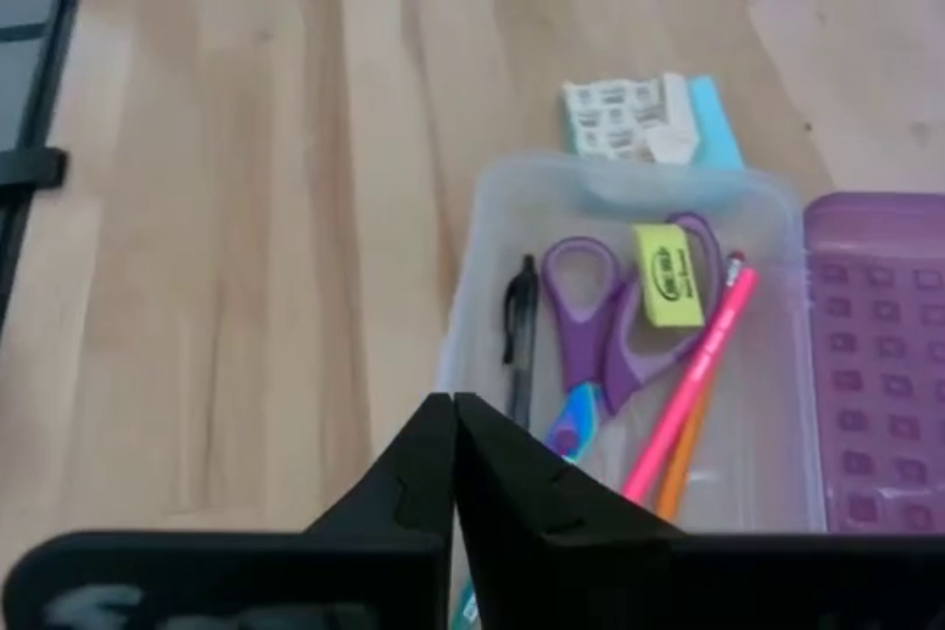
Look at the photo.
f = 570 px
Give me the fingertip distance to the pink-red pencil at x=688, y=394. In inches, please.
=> 6.1 inches
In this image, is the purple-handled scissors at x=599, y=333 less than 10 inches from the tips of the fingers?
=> yep
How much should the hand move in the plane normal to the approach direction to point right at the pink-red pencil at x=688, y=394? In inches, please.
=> 4.1 inches to the right and 2.0 inches down
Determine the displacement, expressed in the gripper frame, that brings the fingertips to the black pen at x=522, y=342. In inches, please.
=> 1.7 inches to the right, 1.6 inches down and 5.1 inches forward
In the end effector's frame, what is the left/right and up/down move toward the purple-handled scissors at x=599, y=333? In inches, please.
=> 3.0 inches to the right and 1.4 inches down
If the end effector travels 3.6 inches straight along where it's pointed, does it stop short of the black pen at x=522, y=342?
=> yep
